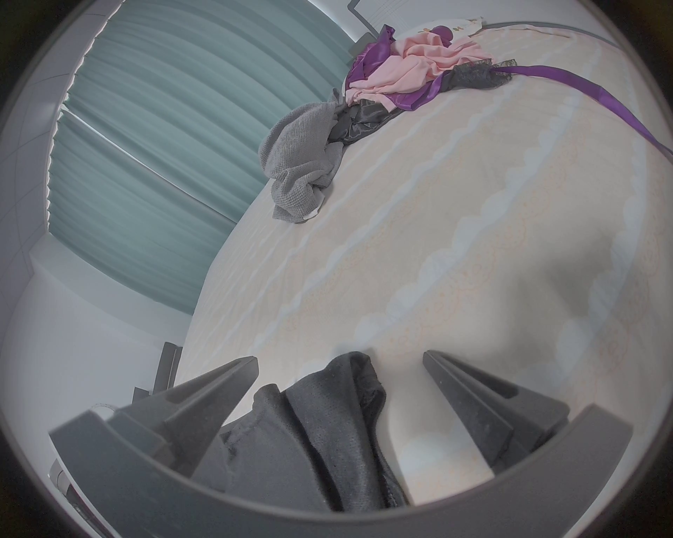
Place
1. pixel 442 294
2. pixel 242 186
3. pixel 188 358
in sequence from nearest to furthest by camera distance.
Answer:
1. pixel 442 294
2. pixel 188 358
3. pixel 242 186

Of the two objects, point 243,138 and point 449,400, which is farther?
point 243,138

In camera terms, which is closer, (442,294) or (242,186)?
(442,294)

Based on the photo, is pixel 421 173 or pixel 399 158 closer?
pixel 421 173

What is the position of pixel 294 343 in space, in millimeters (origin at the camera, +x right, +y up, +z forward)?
(-38, -67, 155)

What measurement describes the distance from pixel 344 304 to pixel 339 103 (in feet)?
1.27

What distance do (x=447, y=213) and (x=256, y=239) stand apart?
43.2 cm

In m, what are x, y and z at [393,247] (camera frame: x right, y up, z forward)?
(0.042, 0.016, 0.128)

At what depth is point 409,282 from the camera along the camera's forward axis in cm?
10.7

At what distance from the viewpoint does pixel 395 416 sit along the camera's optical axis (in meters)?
0.07

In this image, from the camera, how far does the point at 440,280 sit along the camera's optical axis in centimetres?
9.4

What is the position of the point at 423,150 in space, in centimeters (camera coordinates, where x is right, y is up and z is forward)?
(8.8, 12.0, 15.2)

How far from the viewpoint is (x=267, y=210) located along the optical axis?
515mm

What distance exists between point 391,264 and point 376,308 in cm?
3.2

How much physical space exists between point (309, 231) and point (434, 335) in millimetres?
196

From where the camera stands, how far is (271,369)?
159 mm

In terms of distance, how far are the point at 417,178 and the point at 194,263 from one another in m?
2.15

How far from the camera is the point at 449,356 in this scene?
7.3cm

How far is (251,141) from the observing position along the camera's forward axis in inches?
42.75

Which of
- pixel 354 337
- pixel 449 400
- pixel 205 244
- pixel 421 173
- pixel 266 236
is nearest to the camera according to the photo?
pixel 449 400

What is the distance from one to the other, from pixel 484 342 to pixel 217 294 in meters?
0.63

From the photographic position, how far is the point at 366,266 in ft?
0.45

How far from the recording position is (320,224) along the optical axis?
8.85 inches
